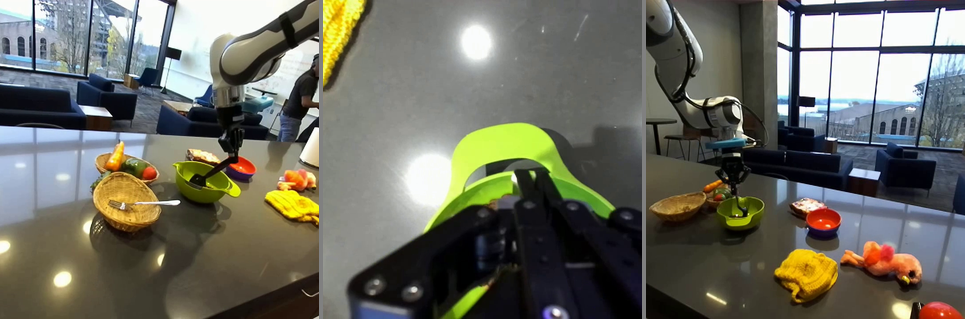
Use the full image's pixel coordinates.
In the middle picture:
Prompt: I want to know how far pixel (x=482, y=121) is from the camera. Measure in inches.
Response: 14.0 in.

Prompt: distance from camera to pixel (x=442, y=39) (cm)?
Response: 36.3 cm.

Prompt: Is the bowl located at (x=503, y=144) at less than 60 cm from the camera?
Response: Yep.

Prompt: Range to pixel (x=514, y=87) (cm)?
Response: 35.4 cm.

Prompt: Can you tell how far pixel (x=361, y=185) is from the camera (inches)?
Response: 14.5 in.

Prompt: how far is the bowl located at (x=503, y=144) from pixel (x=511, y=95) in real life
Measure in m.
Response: 0.104 m.

